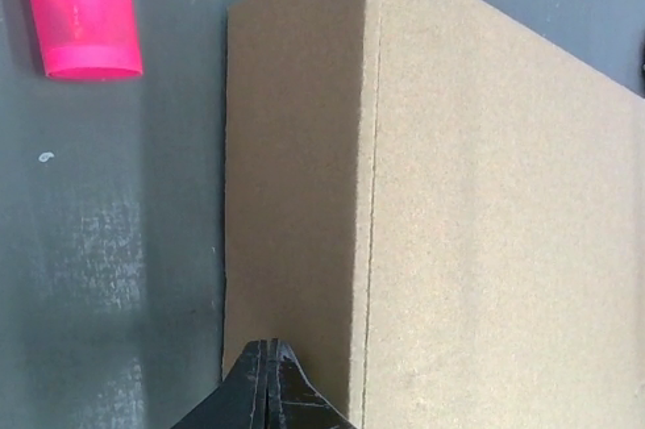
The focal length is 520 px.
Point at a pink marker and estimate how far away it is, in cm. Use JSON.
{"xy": [83, 13], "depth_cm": 12.7}
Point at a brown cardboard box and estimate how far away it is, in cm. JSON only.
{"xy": [446, 191], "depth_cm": 15.2}
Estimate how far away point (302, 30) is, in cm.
14.1
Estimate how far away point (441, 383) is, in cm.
15.6
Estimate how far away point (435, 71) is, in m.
0.145
